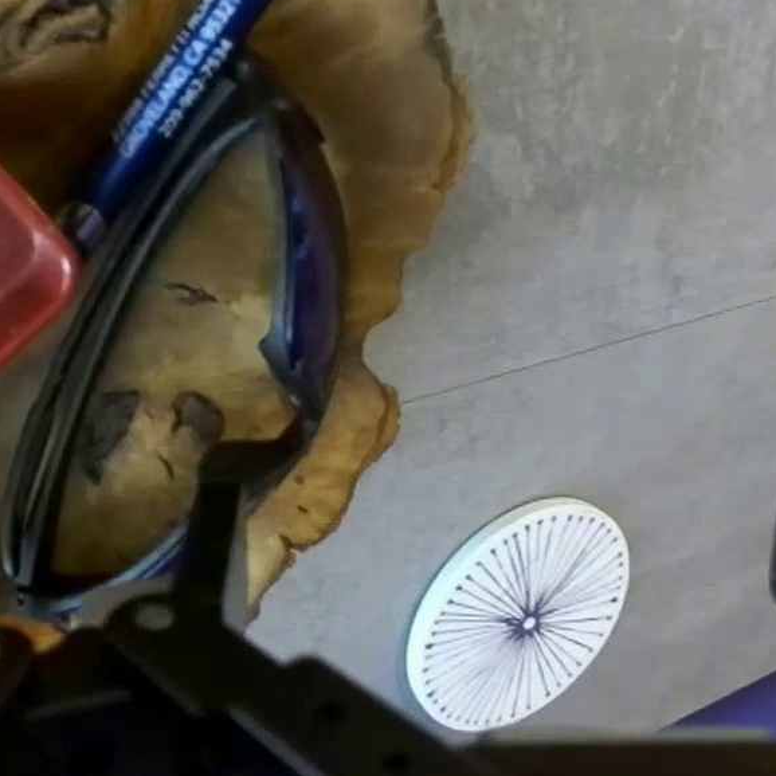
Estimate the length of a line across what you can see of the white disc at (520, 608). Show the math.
Physical size ≈ 10.3 cm
Opposite edges: (422, 707), (611, 518)
Size in pixels = √((611 - 422)² + (707 - 518)²) = 267 px
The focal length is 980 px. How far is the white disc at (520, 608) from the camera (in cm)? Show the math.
Distance = focal length × physical size / size in pixels = 980 × 10.3 / 267 = 37.8 cm
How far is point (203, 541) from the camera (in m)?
0.133
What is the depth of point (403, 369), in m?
0.310
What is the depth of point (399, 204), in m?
0.225
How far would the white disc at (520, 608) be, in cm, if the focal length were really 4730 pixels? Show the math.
Distance = focal length × physical size / size in pixels = 4730 × 10.3 / 267 = 182.5 cm
